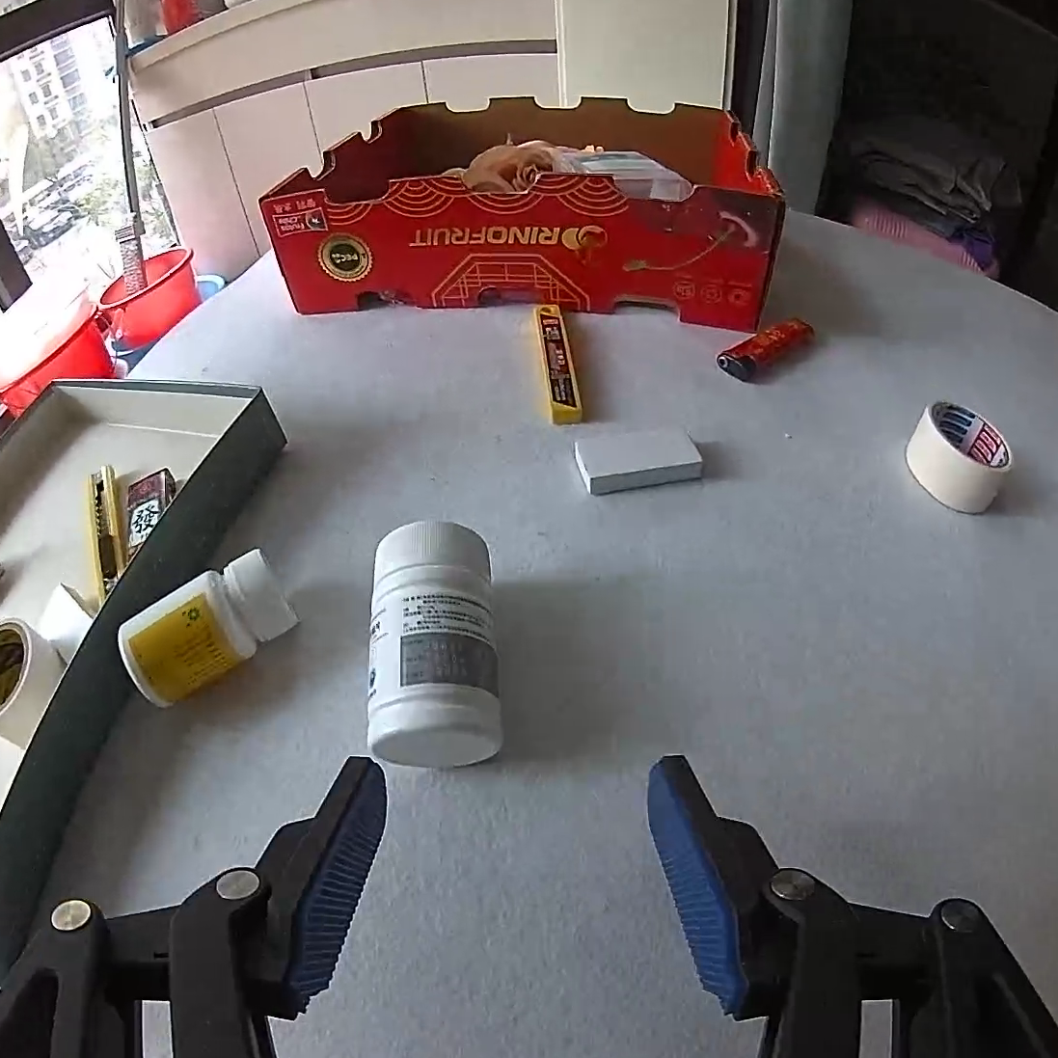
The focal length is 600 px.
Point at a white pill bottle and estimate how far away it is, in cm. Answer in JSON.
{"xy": [432, 703], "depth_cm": 15.4}
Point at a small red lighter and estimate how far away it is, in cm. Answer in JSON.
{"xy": [780, 337], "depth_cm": 27.7}
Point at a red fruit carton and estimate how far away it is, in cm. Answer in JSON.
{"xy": [384, 229], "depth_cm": 27.5}
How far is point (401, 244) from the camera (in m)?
0.283
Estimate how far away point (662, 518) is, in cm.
22.9
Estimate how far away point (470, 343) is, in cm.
29.9
